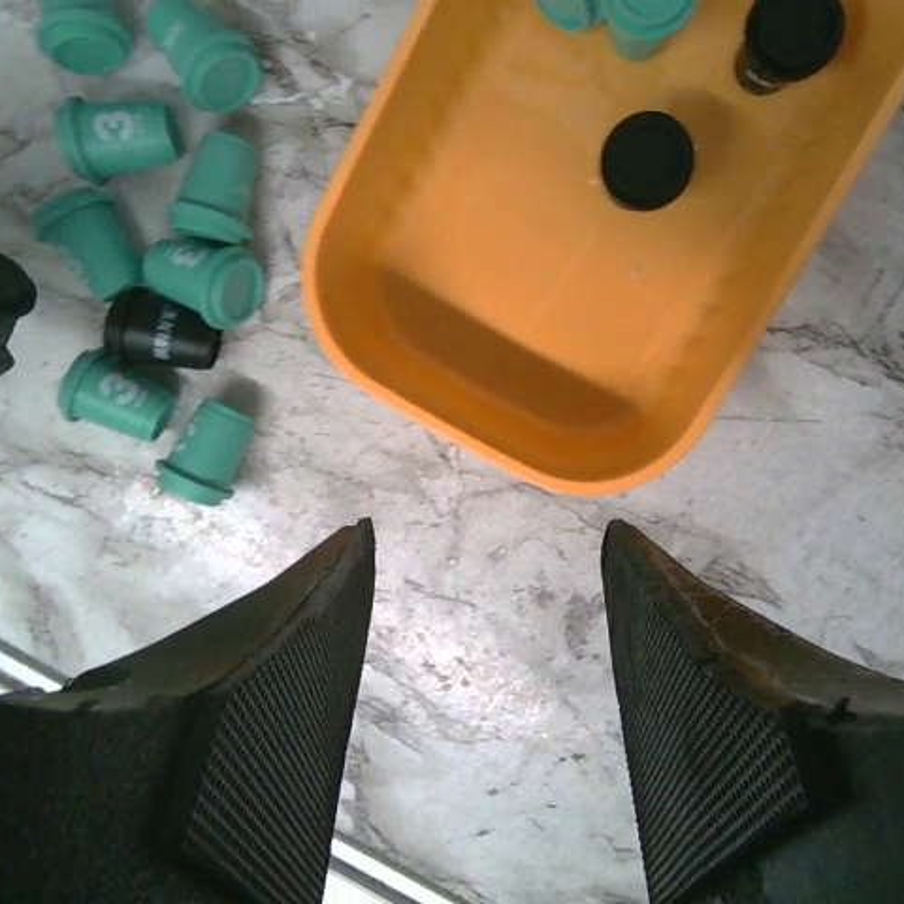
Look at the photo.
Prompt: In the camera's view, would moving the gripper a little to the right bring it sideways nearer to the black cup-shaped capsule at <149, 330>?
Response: No.

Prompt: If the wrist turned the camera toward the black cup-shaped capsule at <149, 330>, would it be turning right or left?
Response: Left.

